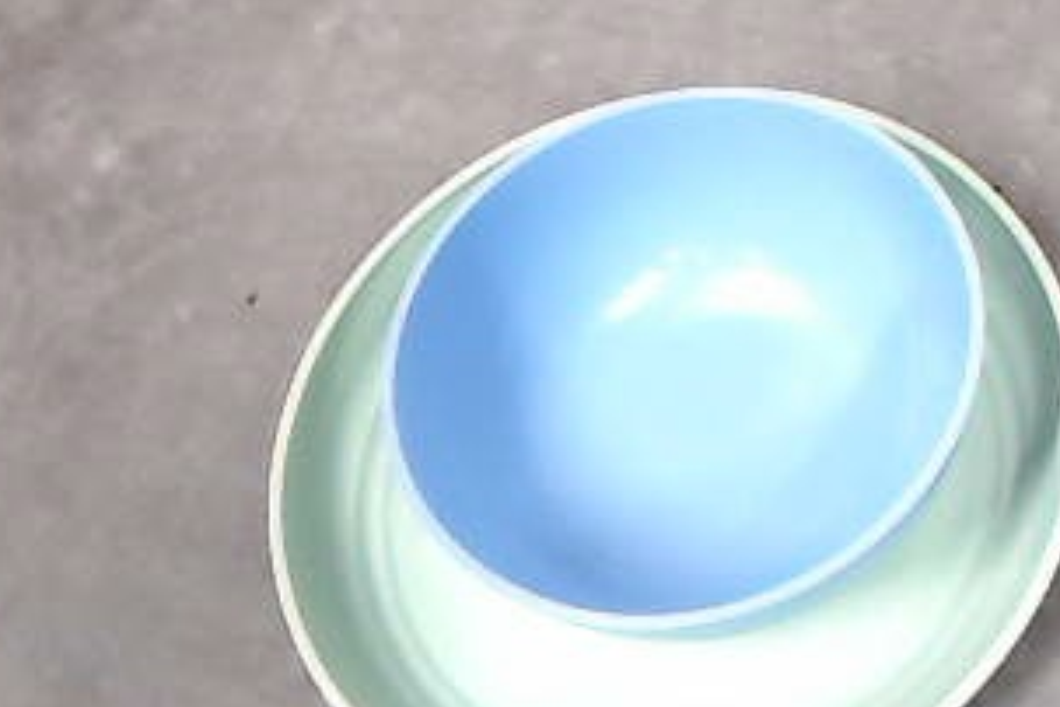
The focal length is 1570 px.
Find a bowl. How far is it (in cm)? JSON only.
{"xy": [690, 358], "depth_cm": 41.1}
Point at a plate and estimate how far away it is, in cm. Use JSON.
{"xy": [697, 680], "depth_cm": 37.1}
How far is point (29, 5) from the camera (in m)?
0.53
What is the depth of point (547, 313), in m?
0.41
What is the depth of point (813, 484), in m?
0.39
